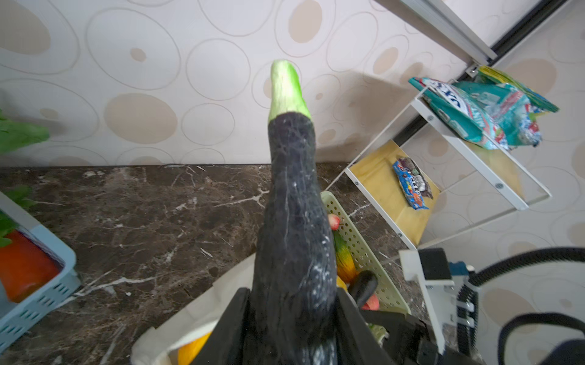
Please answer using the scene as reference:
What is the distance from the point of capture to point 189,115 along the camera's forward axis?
15.27 inches

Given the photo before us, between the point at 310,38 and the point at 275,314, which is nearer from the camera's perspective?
the point at 275,314

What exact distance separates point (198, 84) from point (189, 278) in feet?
1.014

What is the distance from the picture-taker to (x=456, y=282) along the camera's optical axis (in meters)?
0.221

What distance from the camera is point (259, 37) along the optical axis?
32.3 centimetres

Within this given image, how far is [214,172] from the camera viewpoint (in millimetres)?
478

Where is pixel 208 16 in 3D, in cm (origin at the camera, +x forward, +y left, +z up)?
(27.7, 11.1, 21.2)

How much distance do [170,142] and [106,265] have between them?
226 mm

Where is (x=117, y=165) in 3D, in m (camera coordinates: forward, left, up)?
(0.403, 0.340, 0.033)

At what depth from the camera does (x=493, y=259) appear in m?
0.569

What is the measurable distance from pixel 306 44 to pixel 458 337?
43.1 centimetres

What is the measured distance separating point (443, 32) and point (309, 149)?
489 millimetres

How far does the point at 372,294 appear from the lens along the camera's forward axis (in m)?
0.416

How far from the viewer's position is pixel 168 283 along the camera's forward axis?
33.1 centimetres

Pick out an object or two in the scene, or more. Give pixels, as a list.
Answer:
- dark eggplant [294, 205]

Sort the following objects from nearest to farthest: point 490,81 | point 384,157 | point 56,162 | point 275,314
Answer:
point 275,314
point 56,162
point 490,81
point 384,157

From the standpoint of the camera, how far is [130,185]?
38.4cm

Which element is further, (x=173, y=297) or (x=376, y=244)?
(x=376, y=244)
